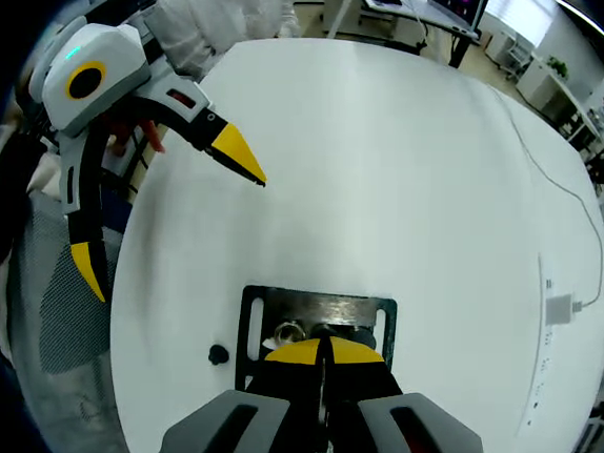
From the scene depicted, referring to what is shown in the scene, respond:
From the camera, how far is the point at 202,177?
237 millimetres

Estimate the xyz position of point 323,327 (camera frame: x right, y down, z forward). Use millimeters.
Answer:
(13, 64, 131)

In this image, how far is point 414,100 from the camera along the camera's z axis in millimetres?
278

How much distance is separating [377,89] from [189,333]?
15.75 inches

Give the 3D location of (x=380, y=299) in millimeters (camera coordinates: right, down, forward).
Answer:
(68, 63, 179)

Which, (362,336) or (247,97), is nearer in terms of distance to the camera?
(362,336)

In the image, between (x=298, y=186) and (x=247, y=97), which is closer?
(x=298, y=186)

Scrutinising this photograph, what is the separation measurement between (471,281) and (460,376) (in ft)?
0.348

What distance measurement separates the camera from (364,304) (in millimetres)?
144

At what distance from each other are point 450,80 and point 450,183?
11.78 inches

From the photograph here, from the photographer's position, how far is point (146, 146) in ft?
3.903

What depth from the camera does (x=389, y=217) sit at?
21.0 cm

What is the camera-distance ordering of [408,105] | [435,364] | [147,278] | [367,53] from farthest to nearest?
[367,53] > [408,105] > [147,278] > [435,364]

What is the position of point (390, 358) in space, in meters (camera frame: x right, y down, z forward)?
(0.076, 0.116, 0.159)

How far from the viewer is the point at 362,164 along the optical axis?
0.234 metres

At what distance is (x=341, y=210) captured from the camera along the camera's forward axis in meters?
0.215

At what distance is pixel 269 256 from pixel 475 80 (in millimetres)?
598

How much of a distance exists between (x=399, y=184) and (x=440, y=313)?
143 millimetres

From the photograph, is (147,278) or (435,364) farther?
(147,278)

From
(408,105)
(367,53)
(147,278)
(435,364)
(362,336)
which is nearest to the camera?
(362,336)

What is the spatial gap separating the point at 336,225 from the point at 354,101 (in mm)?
192

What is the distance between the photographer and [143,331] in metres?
0.177

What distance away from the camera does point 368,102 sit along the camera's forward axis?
0.273 metres
